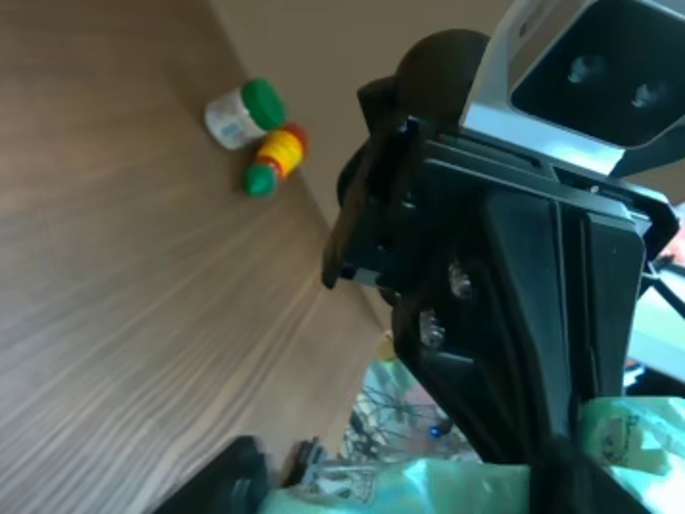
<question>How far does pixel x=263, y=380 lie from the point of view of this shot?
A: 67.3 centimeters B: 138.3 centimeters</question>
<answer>A</answer>
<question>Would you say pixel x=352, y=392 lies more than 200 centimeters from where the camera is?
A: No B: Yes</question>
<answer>A</answer>
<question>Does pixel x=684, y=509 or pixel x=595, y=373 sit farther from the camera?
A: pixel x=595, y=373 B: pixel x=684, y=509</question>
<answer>A</answer>
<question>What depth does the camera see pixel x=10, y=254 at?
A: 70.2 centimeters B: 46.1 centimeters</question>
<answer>B</answer>
